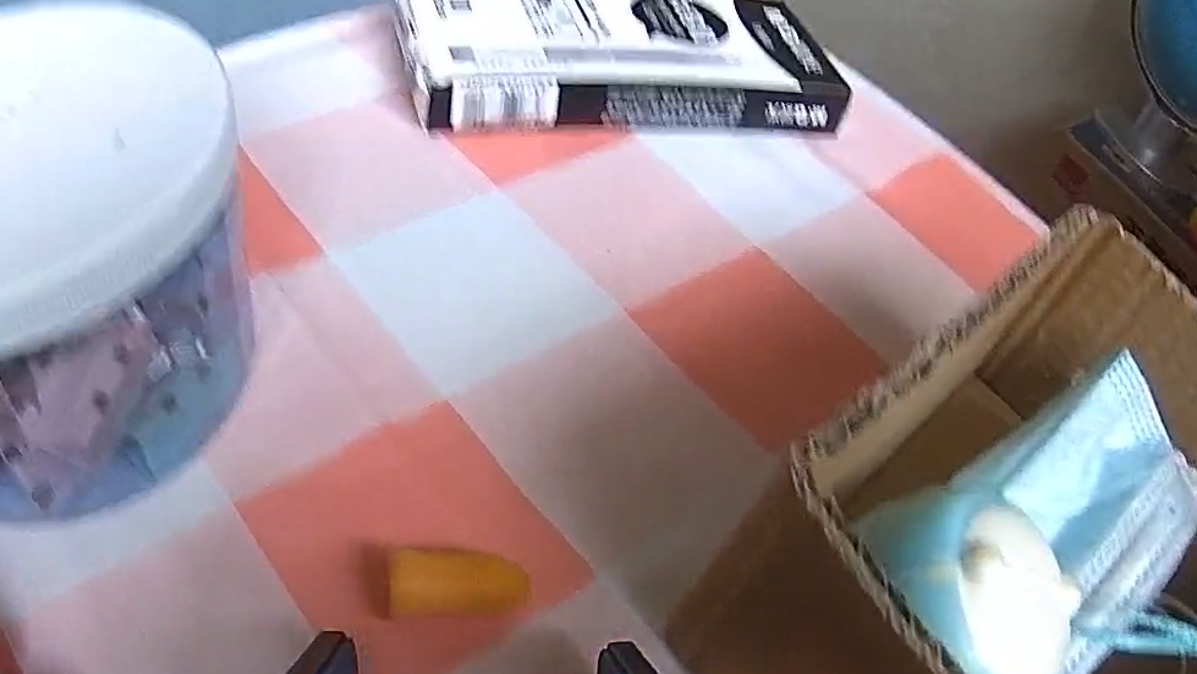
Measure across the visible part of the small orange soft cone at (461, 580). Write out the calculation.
Real span ≈ 2.9 cm
Edge pixels: (388, 584), (527, 577)
Apparent span = √((527 − 388)² + (584 − 577)²) = 139 px
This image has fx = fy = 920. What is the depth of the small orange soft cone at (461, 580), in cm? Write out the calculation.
Distance from the camera = focal length × real span / apparent span = 920 × 2.9 / 139 = 19.2 cm
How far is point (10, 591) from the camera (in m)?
0.17
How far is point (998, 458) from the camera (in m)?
0.17
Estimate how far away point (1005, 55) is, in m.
0.92
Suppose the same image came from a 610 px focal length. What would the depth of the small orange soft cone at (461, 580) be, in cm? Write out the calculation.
Distance from the camera = focal length × real span / apparent span = 610 × 2.9 / 139 = 12.7 cm
